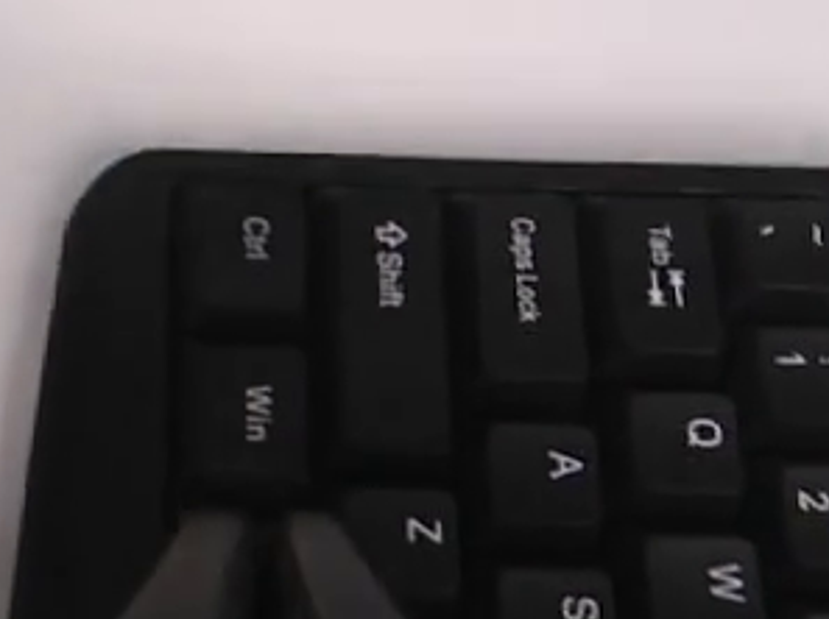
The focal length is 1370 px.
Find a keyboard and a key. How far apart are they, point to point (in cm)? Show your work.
Keyboard: at (707, 453), depth ≈ 18.1 cm
Key: at (392, 380), depth ≈ 18.2 cm
Gap in the image plane ≈ 4.2 cm
Depth gap = 18.2 - 18.1 = 0.1 cm
Total distance = sqrt(gap in the image plane^2 + depth gap^2) = sqrt(4.2^2 + 0.1^2) = 4.2 cm
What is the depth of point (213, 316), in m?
0.186
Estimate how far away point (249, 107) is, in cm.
21.9
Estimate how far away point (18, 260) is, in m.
0.205
